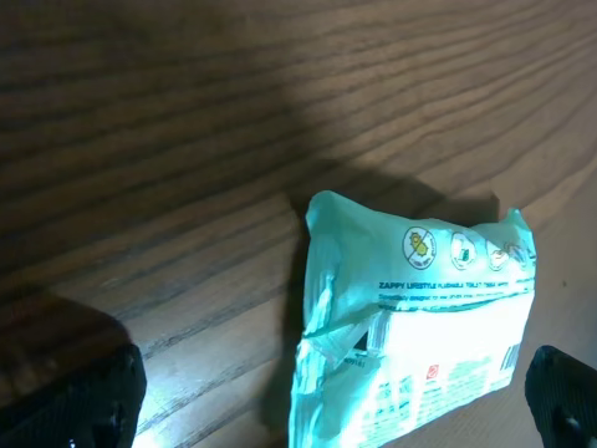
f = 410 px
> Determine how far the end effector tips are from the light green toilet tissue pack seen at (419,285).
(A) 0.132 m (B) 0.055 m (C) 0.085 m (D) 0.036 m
D
